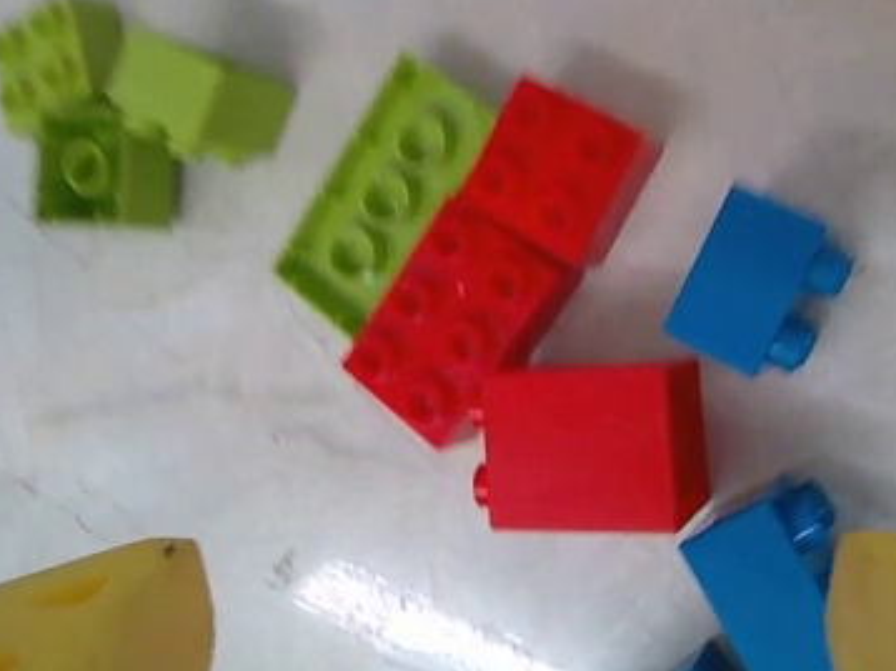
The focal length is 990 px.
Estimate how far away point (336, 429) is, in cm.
24.8
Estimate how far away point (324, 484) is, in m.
0.248
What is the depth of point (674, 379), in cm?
19.2
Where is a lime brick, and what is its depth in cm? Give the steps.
Location: (103, 176)
Opposite edges: (41, 159), (178, 167)
Size in the image = √((178 − 41)² + (167 − 159)²) = 137 px
Physical size ≈ 3.7 cm
Depth = focal length × physical size ÷ size in the image = 990 × 3.7 ÷ 137 = 26.7 cm
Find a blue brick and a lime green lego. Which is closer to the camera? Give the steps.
Blue brick: pixel (767, 256), depth ≈ 18.0 cm
Lime green lego: pixel (409, 156), depth ≈ 23.4 cm
Depths: 18.0 < 23.4
Closer: blue brick
